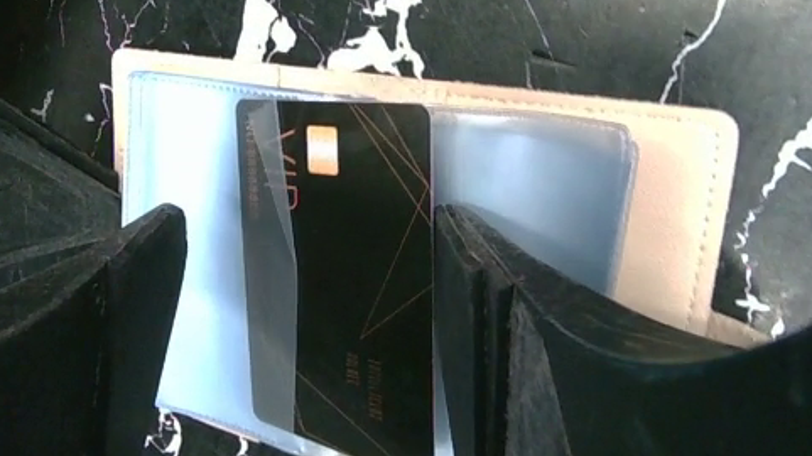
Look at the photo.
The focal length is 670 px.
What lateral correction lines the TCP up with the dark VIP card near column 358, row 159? 0.012 metres to the right
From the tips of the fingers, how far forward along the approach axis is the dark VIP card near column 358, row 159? 0.009 metres
